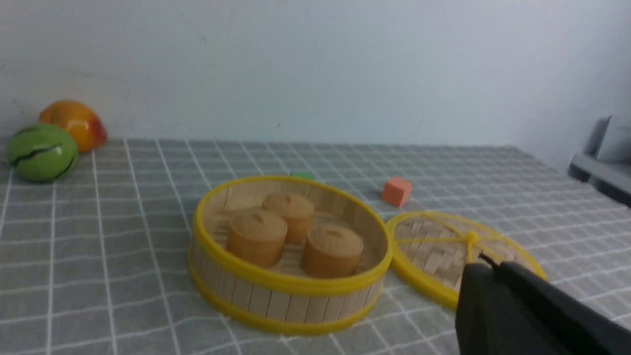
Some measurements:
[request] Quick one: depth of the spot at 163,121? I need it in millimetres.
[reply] 757 millimetres
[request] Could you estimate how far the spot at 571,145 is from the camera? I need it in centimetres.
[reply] 131.2 centimetres
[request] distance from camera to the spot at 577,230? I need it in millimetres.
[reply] 770 millimetres
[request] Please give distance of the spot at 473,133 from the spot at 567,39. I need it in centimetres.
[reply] 32.0 centimetres
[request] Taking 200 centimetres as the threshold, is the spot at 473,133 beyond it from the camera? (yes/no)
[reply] no
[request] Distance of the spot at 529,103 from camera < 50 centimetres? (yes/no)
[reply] no
